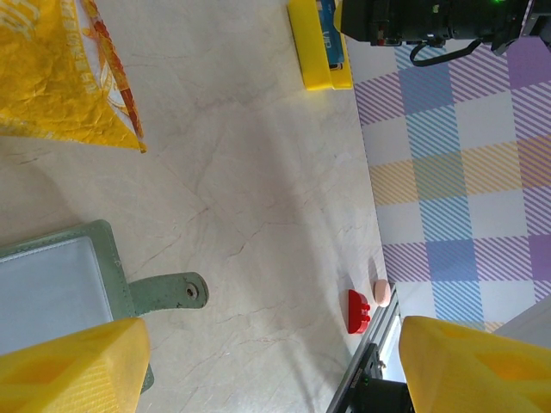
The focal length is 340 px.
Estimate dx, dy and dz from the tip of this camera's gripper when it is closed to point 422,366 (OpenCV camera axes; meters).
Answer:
(0.036, 0.003, -0.011)

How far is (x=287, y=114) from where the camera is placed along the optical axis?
405 mm

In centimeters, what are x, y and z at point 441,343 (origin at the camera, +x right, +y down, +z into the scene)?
(3.7, 3.0, 7.3)

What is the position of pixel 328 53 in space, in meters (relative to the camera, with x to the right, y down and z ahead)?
(0.078, -0.207, 0.452)

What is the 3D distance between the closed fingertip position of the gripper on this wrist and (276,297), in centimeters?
25.2

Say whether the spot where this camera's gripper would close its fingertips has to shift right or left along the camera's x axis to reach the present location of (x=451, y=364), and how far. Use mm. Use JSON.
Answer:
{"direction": "right", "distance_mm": 36}

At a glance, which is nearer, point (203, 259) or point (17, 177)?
point (17, 177)

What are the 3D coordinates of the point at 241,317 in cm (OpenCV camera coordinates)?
(-2.5, 9.4, 28.9)

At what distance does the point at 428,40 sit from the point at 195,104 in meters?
0.270

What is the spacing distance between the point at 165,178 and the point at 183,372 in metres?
0.134

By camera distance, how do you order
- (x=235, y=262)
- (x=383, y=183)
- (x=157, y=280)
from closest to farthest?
(x=157, y=280), (x=235, y=262), (x=383, y=183)

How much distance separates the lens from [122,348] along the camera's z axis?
0.258 feet

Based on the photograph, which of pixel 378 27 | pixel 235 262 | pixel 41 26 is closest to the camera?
pixel 41 26

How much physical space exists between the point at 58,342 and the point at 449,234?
2.384 feet

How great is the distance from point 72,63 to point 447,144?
2.188 ft

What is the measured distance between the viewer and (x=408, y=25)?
365mm

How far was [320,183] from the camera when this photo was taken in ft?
1.519

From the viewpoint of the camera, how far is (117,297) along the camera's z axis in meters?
0.187

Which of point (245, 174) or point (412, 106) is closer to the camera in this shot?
point (245, 174)

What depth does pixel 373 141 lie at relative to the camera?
28.09 inches

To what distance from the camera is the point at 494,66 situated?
0.585 meters

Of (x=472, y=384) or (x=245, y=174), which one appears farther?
(x=245, y=174)

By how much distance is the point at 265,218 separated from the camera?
0.338 metres

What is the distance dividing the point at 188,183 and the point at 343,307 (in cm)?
32.1

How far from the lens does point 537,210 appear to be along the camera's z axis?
23.45 inches

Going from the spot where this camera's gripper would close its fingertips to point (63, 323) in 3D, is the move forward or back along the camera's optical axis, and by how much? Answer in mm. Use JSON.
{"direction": "forward", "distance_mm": 68}

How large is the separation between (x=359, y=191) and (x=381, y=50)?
29.9 cm
